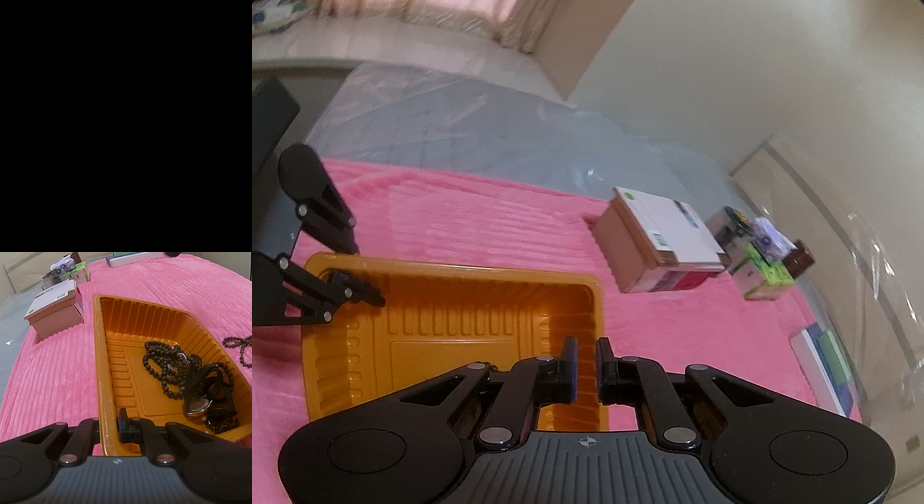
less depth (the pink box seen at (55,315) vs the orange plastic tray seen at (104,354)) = orange plastic tray
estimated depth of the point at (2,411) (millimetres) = 306
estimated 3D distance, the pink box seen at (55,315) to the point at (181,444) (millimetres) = 466
